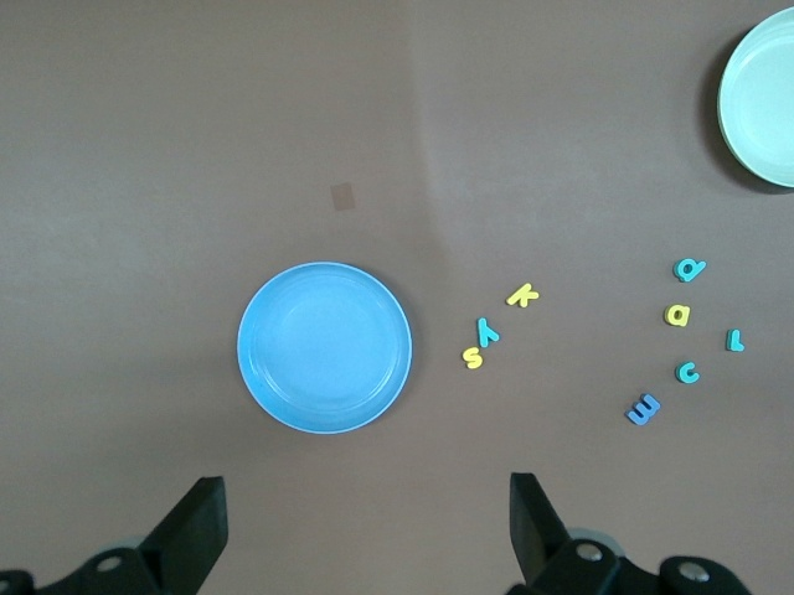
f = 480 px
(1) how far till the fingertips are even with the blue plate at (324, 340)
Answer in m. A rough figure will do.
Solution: Approx. 0.40 metres.
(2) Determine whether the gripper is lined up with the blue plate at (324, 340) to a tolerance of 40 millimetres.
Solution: no
